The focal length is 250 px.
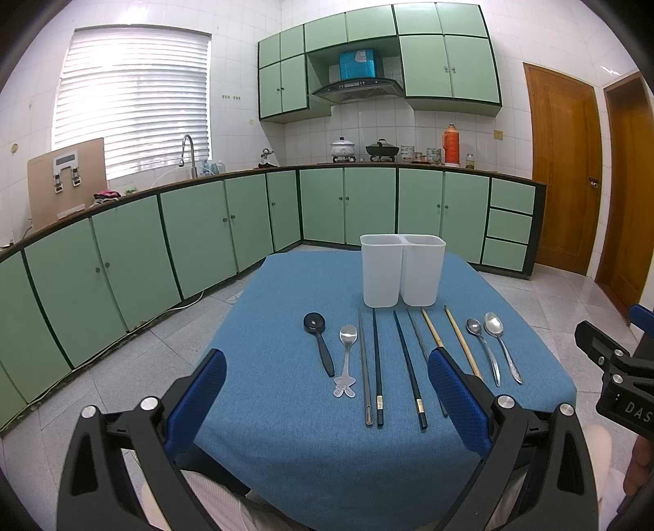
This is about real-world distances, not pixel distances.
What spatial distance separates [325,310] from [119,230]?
1.217 m

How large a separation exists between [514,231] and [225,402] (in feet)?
6.545

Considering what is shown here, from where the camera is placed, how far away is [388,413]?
0.250m

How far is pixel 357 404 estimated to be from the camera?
0.267 metres

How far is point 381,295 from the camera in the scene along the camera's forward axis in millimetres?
441

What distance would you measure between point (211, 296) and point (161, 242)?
1.697ft

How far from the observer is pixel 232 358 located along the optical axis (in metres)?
0.340

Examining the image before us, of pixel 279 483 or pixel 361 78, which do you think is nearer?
pixel 279 483

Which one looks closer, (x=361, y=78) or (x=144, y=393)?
(x=144, y=393)

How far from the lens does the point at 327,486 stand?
0.176 metres

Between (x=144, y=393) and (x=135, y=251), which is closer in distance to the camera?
(x=144, y=393)

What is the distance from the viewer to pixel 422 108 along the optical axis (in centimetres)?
176.7

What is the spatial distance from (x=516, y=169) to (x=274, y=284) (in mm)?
2343

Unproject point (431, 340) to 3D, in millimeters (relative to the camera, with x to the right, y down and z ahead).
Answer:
(162, 96, 358)

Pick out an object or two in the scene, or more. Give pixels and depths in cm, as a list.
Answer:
- black spoon (319, 341): 36.5 cm
- white two-compartment holder (403, 270): 42.8 cm
- blue-clothed table (286, 429): 23.7 cm
- small silver spoon (346, 360): 33.5 cm

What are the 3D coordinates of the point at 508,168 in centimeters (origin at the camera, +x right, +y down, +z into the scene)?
(163.7, -99.9, 166.8)

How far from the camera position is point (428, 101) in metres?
1.523

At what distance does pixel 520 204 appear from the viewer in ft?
4.471
